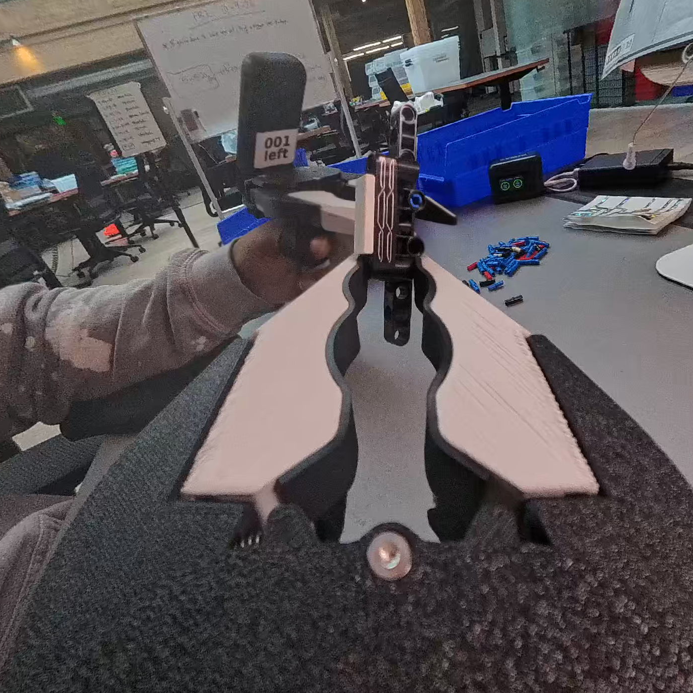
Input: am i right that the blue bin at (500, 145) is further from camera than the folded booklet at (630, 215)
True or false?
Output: True
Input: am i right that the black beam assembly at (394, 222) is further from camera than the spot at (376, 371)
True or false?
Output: False
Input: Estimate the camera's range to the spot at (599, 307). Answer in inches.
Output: 11.8 inches
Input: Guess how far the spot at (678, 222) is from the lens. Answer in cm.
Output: 36.0 centimeters
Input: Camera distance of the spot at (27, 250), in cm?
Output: 338.3 centimeters
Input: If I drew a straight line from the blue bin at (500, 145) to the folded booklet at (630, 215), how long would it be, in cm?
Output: 27.8 centimeters
